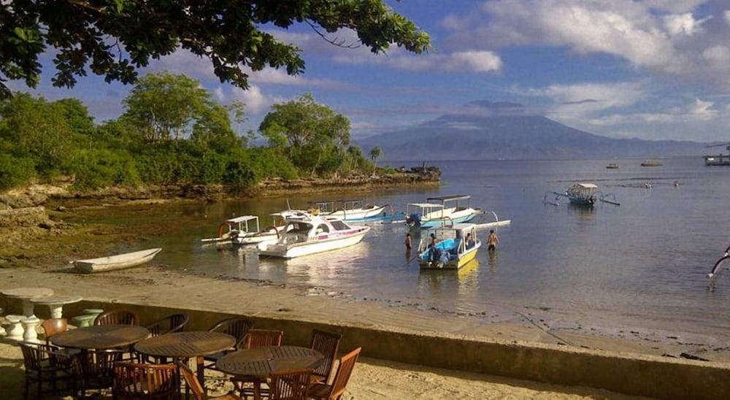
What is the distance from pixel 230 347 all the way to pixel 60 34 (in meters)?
3.75

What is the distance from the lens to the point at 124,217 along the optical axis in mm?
49656

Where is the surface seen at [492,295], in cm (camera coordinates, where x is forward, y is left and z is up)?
(2080, -444, -335)

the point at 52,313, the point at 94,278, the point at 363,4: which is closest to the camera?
the point at 363,4

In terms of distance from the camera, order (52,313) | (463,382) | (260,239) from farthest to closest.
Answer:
(260,239) → (52,313) → (463,382)

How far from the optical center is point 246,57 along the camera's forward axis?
686cm

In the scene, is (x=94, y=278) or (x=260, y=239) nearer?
(x=94, y=278)

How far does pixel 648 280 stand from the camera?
78.9 ft

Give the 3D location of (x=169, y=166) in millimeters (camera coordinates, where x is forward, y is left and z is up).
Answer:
(74125, 24269, 4219)

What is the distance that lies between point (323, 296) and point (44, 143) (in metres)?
50.6

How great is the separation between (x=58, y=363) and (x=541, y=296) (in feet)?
55.8

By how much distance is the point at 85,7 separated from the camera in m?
6.02

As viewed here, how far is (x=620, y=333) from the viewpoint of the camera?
15359 millimetres

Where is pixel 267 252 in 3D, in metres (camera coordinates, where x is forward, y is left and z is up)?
(29.31, 4.79, -2.57)

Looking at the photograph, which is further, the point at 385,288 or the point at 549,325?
the point at 385,288

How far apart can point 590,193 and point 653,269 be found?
49595 millimetres

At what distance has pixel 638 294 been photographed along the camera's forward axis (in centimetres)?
2136

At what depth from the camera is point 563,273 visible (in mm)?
25969

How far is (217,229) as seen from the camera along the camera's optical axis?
41.5 m

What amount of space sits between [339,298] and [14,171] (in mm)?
45635

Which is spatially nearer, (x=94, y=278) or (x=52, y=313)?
(x=52, y=313)

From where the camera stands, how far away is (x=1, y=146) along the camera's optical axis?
57125mm

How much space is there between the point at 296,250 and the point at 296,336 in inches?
821
